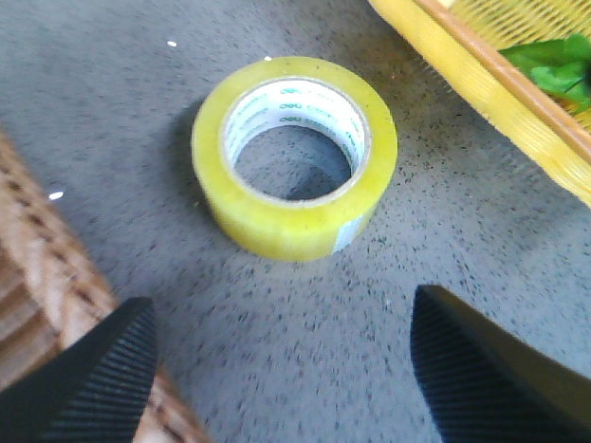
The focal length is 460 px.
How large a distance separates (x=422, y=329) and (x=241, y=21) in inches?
12.00

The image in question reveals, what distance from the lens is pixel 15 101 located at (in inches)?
12.38

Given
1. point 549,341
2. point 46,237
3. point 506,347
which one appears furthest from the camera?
point 549,341

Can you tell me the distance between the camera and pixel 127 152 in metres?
0.302

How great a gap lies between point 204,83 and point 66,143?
9.9cm

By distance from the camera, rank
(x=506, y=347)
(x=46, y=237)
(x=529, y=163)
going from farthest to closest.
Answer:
(x=529, y=163)
(x=46, y=237)
(x=506, y=347)

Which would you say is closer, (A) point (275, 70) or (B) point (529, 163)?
(A) point (275, 70)

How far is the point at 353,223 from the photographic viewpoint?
244mm

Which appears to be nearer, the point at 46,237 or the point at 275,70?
the point at 46,237

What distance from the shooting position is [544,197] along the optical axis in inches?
11.62

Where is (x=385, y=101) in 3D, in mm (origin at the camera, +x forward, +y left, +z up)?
(319, -62, 83)

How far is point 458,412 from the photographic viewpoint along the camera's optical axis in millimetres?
91

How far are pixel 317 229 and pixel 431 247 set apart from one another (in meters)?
0.084

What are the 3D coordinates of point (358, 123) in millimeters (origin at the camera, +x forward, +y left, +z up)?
(265, -36, 56)

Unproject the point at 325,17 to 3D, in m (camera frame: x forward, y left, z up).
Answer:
(0.349, -0.023, 0.155)

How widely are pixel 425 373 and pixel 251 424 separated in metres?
0.165

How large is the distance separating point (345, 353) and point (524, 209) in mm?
144

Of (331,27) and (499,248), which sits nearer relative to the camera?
(499,248)

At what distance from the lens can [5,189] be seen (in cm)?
22.2

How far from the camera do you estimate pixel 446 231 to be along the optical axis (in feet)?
0.934

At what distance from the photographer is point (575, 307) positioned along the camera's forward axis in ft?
0.878

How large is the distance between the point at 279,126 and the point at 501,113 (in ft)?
0.454

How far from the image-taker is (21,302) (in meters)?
0.234
